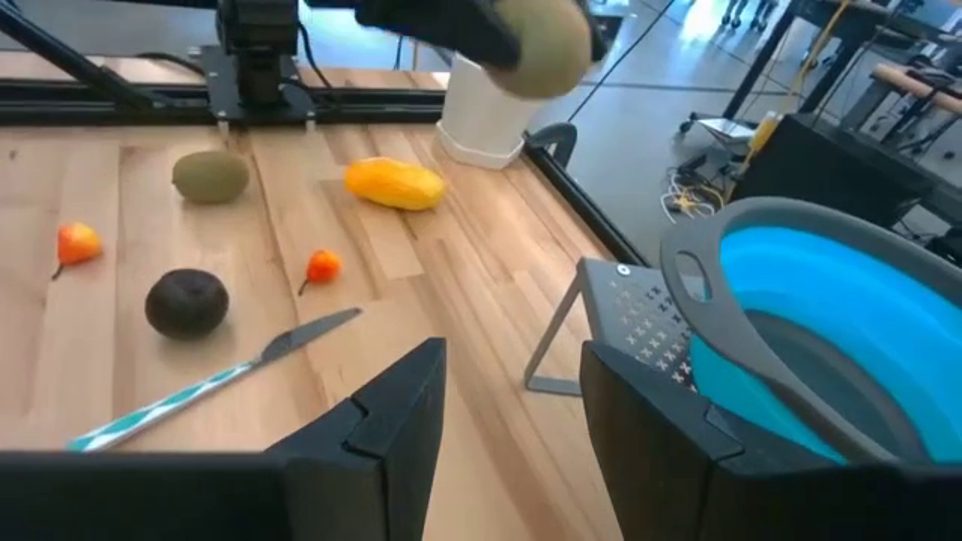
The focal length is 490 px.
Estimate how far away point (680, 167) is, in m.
2.79
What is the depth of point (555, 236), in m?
0.63
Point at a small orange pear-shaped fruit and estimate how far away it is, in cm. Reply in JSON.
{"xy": [78, 239], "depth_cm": 41.5}
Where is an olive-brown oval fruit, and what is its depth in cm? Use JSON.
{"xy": [185, 307], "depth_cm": 37.2}
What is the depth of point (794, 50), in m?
3.62
